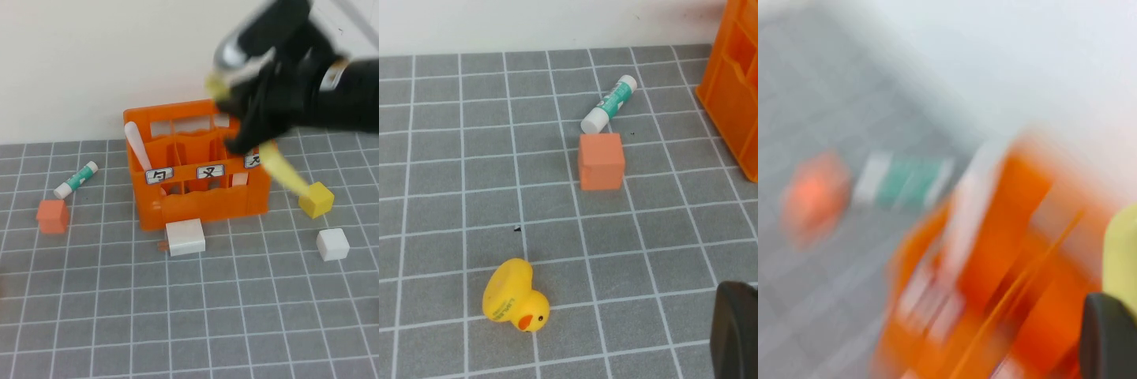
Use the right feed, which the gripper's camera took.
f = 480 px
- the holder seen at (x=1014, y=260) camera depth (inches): 15.3
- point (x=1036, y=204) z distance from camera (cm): 38.2
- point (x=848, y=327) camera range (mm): 386
